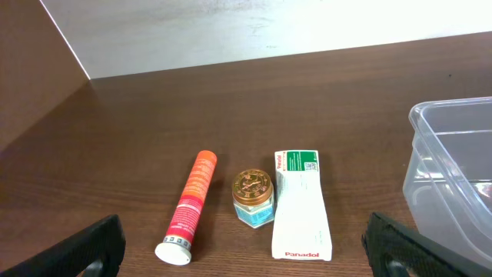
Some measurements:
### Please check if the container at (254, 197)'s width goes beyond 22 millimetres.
Yep.

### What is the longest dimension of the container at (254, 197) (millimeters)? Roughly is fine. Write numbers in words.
Sixty-one millimetres.

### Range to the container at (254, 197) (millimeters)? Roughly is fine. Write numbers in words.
Two hundred thirty-five millimetres.

